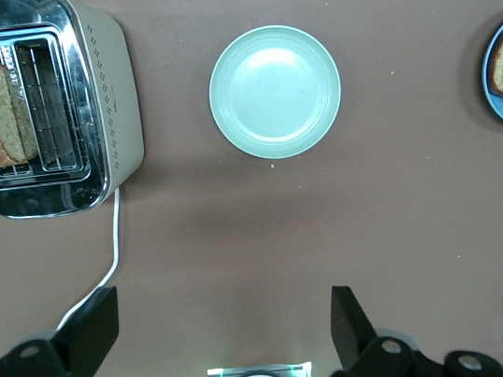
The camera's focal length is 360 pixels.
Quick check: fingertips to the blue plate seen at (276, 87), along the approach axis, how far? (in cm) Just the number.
41.1
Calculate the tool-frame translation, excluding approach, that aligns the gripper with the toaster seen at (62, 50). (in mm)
left 183, then up 153
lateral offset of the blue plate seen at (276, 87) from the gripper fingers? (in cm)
right 5.2
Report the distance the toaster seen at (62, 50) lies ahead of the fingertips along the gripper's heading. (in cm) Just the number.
22.0
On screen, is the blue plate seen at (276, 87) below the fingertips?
no
